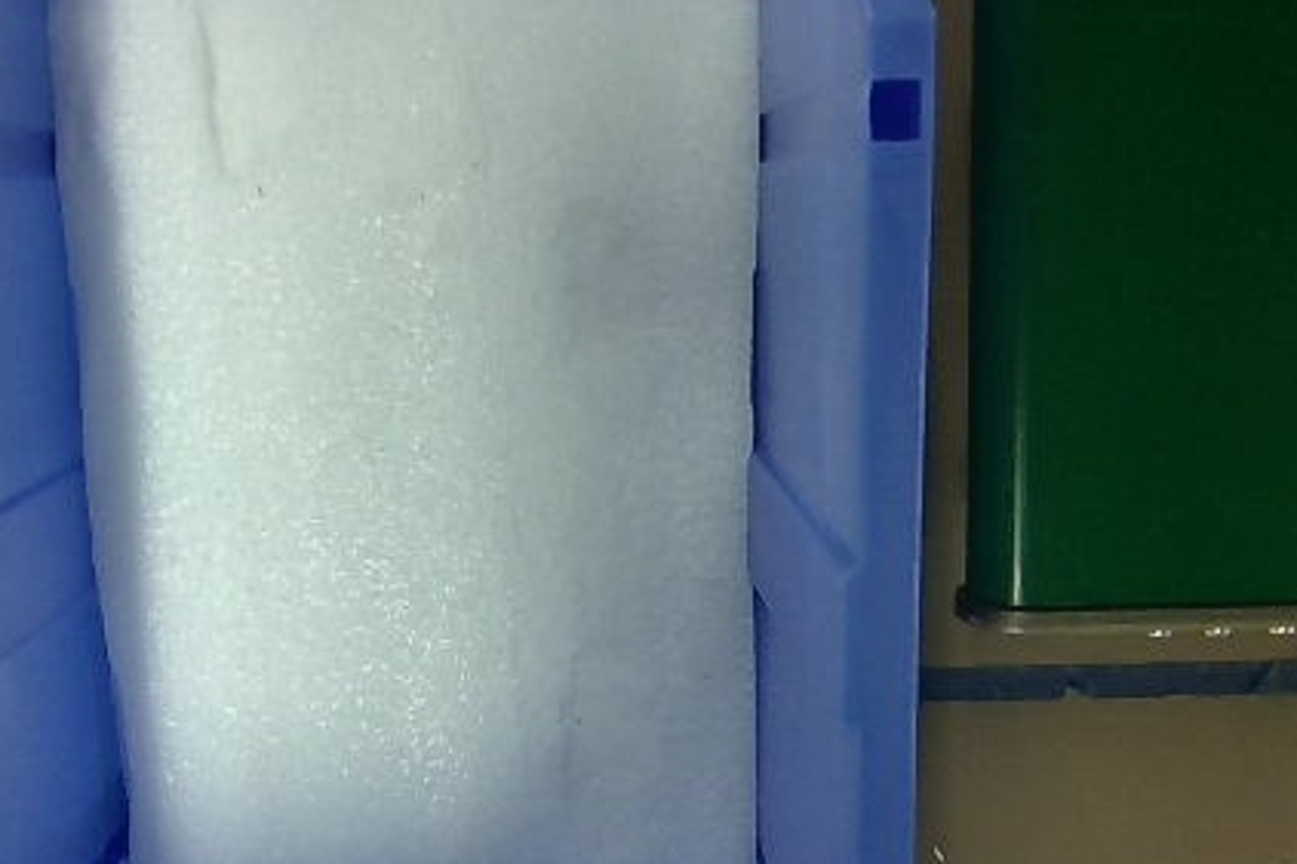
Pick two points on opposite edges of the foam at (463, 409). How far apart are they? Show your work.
Actual size ≈ 16.6 cm
Endpoints: (85, 417), (748, 403)
Apparent size = sqrt((748 - 85)^2 + (417 - 403)^2) = 663 px
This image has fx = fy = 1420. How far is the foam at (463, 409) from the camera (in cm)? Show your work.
Distance from the camera = focal length * actual size / apparent size = 1420 * 16.6 / 663 = 35.6 cm
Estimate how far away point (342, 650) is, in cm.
36.4
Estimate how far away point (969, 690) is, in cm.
40.0
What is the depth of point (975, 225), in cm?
32.0
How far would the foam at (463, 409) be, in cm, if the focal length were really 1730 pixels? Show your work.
Distance from the camera = focal length * actual size / apparent size = 1730 * 16.6 / 663 = 43.3 cm
